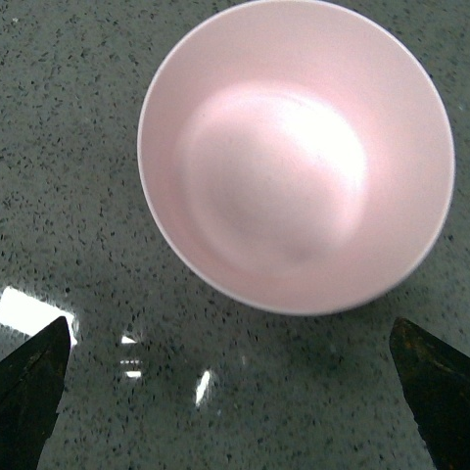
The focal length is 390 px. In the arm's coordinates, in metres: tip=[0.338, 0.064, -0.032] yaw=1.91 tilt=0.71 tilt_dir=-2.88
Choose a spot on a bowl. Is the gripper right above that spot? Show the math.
Bowl: pixel (296, 147)
Going straight down, the gripper lands at: (196, 320)
Error right in the picture ≈ 0.046 m
Error up in the picture ≈ 0.082 m
Picture right, in the arm's axes = (cos(yaw), sin(yaw)) = (cos(1.91), sin(1.91)) = (-0.333, 0.943)
Picture up, in the arm's axes = (-sin(yaw), cos(yaw)) = (-0.943, -0.333)
Move = error right · picture right + error up · picture up = 0.046 · (-0.333, 0.943) + 0.082 · (-0.943, -0.333) = (-0.093, 0.016) m
Goal = tip + move = (0.338, 0.064) + (-0.093, 0.016) = (0.245, 0.080) m
Distance to move = √((-0.093)² + 0.016²) = 0.094 m
Lined up (within 0.02 m)? 0.094 ≥ 0.02, so no
